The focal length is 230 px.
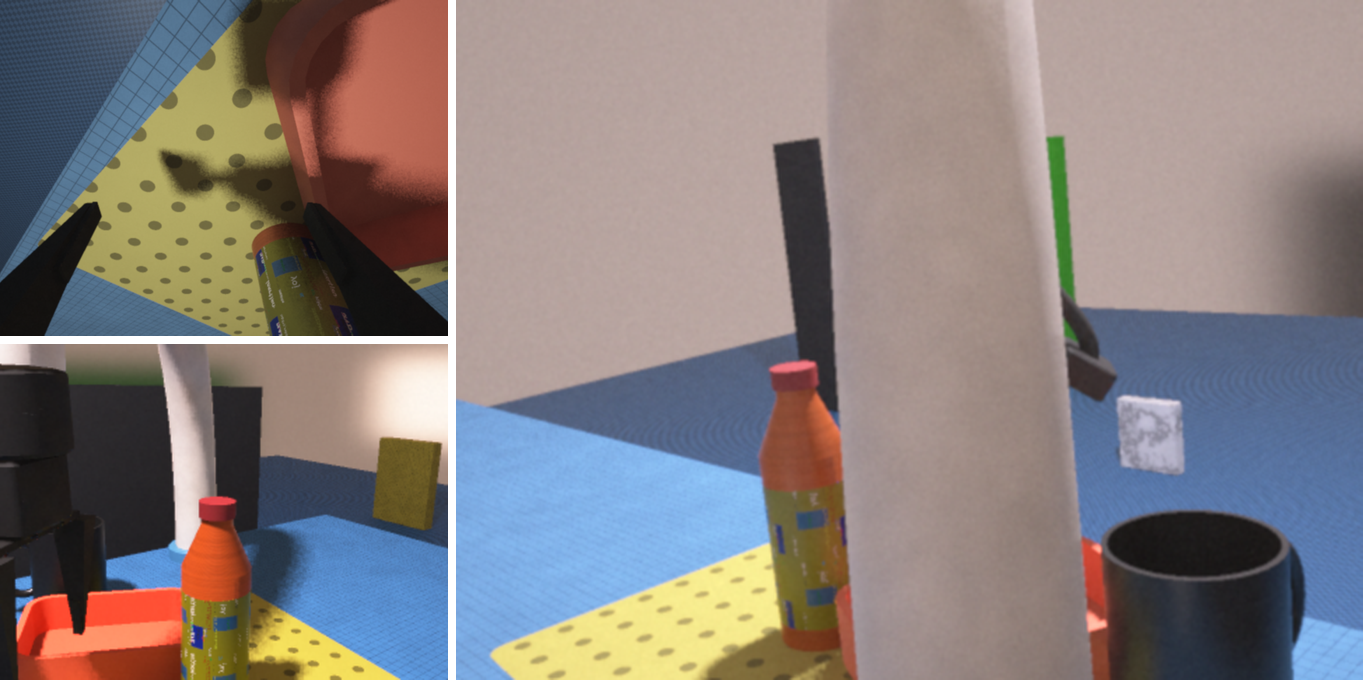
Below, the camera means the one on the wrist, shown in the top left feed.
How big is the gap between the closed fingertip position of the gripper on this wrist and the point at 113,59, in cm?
77.7

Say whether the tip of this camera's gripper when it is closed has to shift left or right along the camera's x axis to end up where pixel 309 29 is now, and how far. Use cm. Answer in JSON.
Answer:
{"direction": "right", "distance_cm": 4.0}

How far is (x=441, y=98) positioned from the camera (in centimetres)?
15.0

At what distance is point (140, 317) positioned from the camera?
297mm

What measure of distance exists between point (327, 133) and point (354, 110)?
0.062 feet

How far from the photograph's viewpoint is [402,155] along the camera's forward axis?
0.172 metres

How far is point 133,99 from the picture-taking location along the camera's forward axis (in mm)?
135

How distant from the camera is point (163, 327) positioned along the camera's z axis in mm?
316

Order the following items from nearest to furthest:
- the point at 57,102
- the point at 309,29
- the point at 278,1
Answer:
the point at 309,29, the point at 278,1, the point at 57,102

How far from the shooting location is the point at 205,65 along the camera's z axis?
0.129 meters

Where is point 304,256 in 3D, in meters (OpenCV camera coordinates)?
(0.058, 0.065, 0.181)

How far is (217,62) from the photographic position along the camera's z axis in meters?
0.129

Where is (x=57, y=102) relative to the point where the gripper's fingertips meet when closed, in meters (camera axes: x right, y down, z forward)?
(-0.571, -0.246, 0.655)

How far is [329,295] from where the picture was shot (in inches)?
6.26

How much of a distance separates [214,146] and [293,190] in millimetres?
73

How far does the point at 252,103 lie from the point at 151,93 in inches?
2.40

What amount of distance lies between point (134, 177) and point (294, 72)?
127mm

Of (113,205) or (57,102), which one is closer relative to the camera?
(113,205)

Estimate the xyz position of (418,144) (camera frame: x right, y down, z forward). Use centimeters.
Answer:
(12.4, -1.5, 16.8)

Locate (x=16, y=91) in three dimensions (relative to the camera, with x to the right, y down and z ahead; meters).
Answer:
(-0.706, -0.261, 0.718)

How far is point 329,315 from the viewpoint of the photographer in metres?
0.148

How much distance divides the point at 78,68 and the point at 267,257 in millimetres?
816

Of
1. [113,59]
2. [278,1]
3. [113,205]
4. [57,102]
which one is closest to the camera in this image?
[278,1]

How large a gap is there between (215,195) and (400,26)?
0.142 m
